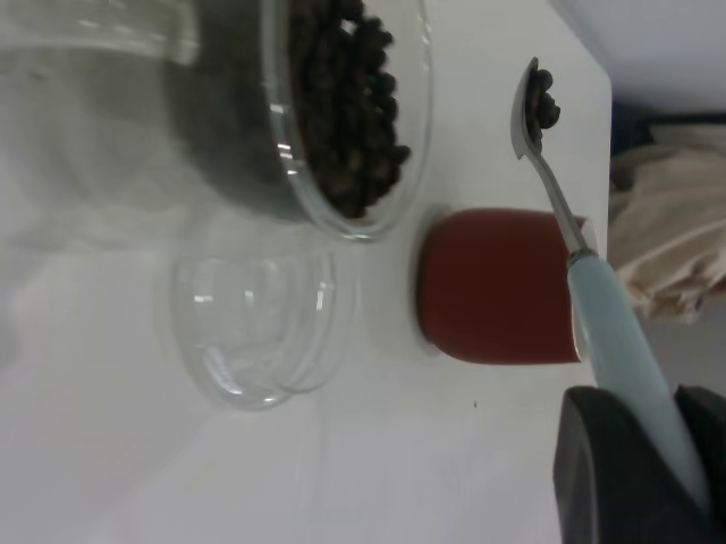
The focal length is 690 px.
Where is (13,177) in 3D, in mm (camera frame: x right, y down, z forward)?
(-91, -26, 179)

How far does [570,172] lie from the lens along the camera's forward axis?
74.4 centimetres

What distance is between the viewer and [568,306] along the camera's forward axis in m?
0.358

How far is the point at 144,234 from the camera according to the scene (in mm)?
216

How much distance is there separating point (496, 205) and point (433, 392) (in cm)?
16.7

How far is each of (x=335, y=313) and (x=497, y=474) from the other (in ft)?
0.975

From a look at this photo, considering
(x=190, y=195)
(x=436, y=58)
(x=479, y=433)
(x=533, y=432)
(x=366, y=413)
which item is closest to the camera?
(x=190, y=195)

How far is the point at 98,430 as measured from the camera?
20.6 centimetres

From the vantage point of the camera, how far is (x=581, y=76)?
0.776 m

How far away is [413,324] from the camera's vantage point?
1.303ft

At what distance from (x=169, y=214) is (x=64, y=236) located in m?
0.039

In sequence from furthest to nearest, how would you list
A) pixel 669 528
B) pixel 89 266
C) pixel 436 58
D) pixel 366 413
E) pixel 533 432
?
pixel 533 432 → pixel 436 58 → pixel 366 413 → pixel 89 266 → pixel 669 528

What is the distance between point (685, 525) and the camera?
8.3 centimetres

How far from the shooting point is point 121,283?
0.689 feet

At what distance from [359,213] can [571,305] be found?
0.206 metres

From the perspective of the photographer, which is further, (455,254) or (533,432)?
(533,432)

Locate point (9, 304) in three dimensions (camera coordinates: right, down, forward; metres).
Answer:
(-0.092, 0.006, 0.179)

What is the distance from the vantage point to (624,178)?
1203 millimetres

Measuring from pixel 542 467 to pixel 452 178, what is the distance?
366 mm

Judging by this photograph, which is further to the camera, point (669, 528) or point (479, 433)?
point (479, 433)

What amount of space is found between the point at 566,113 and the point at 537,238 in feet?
1.292

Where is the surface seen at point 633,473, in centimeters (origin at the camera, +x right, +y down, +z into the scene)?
(3.6, 2.6, 9.5)
